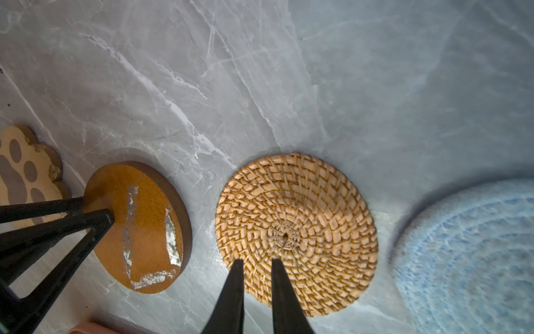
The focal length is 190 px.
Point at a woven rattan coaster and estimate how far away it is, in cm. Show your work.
Pixel: (293, 213)
Edge pixels: (243, 167), (352, 302)
Apparent size = sqrt((352 - 243)**2 + (302 - 167)**2) = 174 px
True size ~ 10.5 cm
Distance = focal length * true size / apparent size = 190 * 10.5 / 174 = 11.5 cm
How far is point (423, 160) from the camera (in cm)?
10.0
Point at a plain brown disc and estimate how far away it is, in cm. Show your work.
Pixel: (143, 249)
Edge pixels: (123, 162), (156, 292)
Apparent size = sqrt((156 - 123)**2 + (292 - 162)**2) = 134 px
True size ~ 10.6 cm
Distance = focal length * true size / apparent size = 190 * 10.6 / 134 = 15.0 cm
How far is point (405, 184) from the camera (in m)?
0.104
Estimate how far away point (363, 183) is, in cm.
11.0
